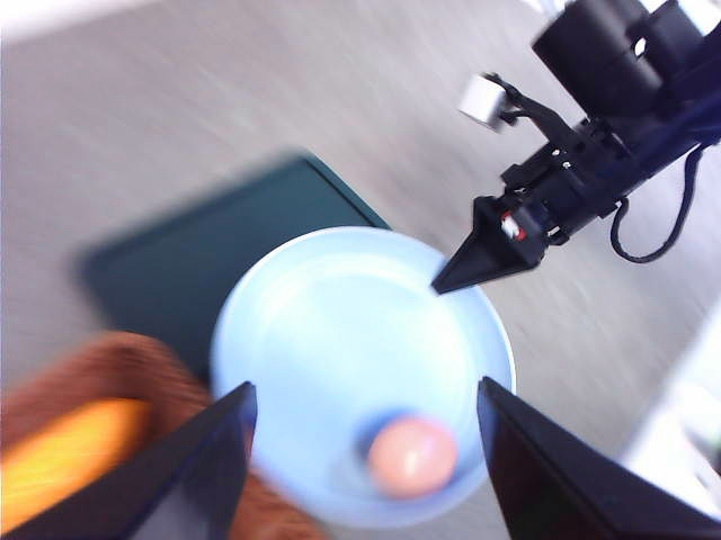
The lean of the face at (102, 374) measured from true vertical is 23 deg.
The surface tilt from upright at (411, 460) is 74 deg.
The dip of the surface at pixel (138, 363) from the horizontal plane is 61 deg.
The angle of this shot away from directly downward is 35 deg.
